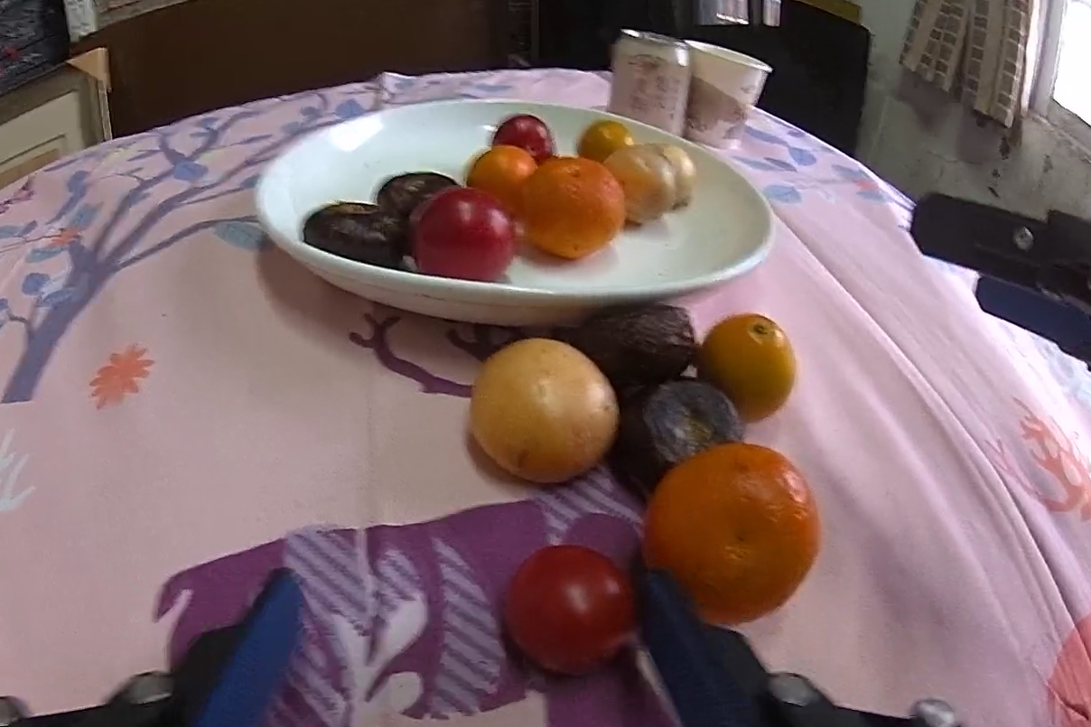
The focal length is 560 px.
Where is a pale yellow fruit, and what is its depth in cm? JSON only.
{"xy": [544, 406], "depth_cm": 15.0}
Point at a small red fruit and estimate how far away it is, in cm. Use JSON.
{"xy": [463, 235], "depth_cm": 19.4}
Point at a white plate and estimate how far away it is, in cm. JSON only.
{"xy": [713, 239], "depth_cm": 25.1}
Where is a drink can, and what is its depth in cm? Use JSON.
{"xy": [648, 64], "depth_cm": 33.9}
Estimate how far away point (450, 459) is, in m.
0.170
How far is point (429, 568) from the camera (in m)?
0.146
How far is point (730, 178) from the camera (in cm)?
26.7
